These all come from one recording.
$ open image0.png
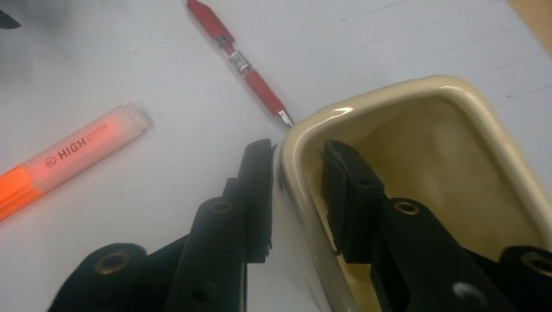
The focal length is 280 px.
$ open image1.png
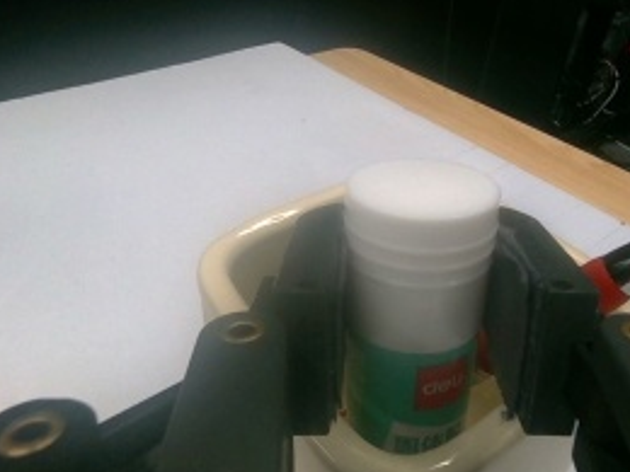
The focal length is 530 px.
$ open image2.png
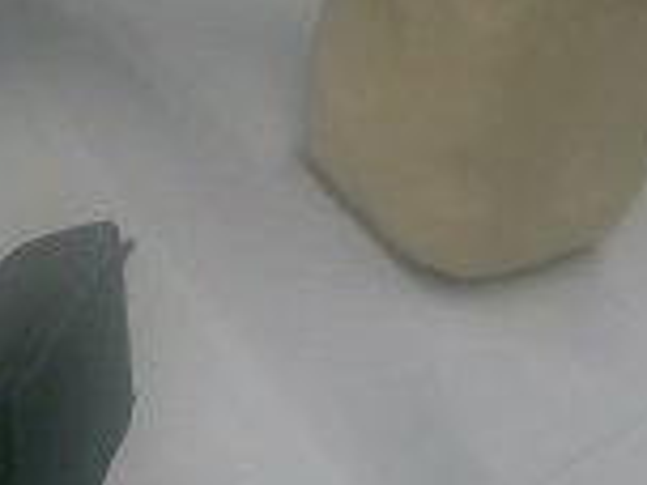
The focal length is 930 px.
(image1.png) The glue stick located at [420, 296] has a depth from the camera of 8 centimeters.
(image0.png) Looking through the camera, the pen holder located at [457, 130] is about 11 centimeters away.
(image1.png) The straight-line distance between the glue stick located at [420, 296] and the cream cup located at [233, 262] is 6 centimeters.
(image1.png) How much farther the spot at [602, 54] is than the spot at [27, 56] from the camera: 84 centimeters.
